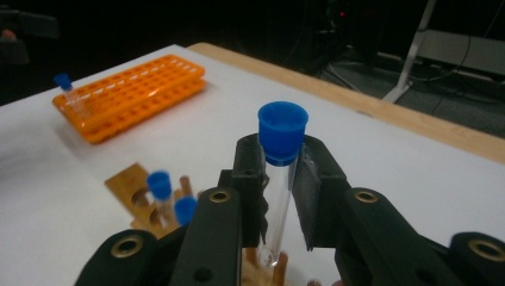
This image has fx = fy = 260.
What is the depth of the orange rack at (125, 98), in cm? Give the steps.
Real span ≈ 23.7 cm
Edges: (69, 122), (203, 70)
Span in the image = √((203 − 69)² + (122 − 70)²) = 144 px
Distance = focal length × real span / span in the image = 260 × 23.7 / 144 = 42.8 cm
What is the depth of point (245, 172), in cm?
7.8
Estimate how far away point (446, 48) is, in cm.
139.9
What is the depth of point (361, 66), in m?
1.981
